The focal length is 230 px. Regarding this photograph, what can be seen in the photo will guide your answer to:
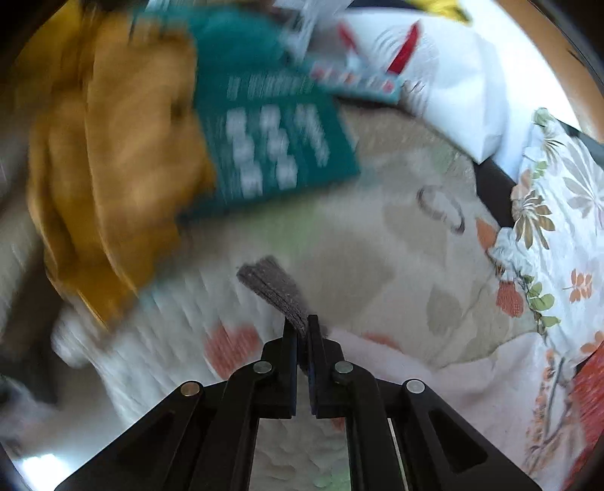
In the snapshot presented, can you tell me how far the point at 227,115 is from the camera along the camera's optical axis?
0.684ft

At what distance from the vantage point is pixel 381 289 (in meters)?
0.220

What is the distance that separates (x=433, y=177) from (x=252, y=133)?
14.37 inches

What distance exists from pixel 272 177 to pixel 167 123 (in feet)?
0.395

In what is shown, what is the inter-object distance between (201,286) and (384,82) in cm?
45.4

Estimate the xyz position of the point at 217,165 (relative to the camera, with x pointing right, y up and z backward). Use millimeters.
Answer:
(-80, 94, -206)

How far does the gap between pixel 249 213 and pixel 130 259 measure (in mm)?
129

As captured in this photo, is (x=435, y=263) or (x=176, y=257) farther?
(x=435, y=263)

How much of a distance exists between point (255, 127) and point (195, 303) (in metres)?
0.189

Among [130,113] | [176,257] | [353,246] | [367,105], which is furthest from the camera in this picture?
[367,105]

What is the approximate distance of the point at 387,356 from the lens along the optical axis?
0.180m

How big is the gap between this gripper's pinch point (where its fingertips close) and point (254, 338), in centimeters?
5.6

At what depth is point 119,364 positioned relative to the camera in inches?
5.35

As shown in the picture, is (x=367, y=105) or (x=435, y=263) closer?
(x=435, y=263)

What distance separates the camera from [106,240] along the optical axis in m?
0.124

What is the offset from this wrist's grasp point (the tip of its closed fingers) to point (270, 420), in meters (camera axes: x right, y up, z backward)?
(-0.021, -0.079, -0.009)

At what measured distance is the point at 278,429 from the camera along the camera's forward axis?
0.442 ft

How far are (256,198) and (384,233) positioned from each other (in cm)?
15.2

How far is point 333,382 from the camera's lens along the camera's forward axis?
0.240ft

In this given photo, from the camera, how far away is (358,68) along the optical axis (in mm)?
295

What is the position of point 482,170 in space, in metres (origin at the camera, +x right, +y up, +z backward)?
(0.439, 0.214, -0.391)

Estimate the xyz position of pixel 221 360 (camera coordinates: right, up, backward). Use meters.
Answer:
(-0.057, -0.073, -0.152)

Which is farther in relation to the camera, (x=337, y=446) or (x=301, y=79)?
(x=301, y=79)

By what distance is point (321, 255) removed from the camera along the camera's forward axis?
0.730 ft

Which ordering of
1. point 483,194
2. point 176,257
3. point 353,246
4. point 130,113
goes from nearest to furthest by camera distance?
point 130,113 < point 176,257 < point 353,246 < point 483,194

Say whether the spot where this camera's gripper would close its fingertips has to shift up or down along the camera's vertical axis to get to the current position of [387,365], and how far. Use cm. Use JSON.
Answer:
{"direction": "down", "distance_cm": 5.3}

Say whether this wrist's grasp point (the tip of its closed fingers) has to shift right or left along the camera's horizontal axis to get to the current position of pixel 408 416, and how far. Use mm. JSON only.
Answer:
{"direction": "right", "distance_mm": 35}
